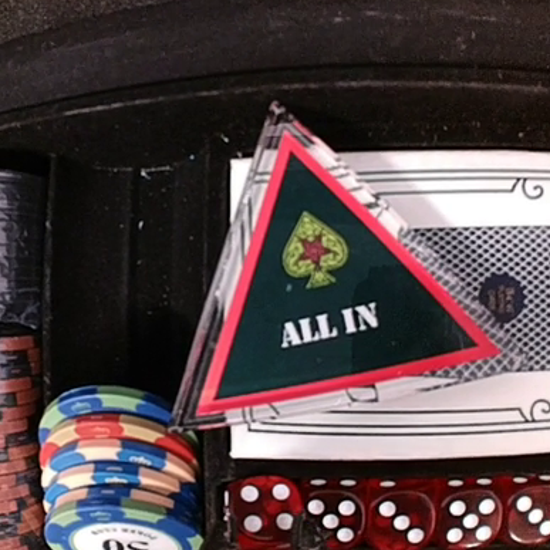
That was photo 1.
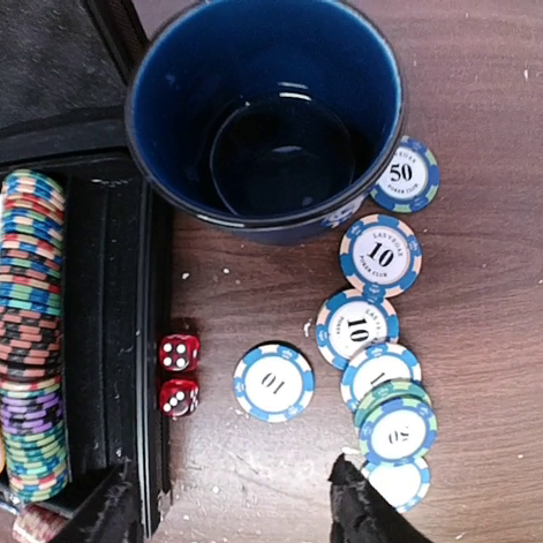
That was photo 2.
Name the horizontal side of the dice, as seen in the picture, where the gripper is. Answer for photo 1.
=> Left.
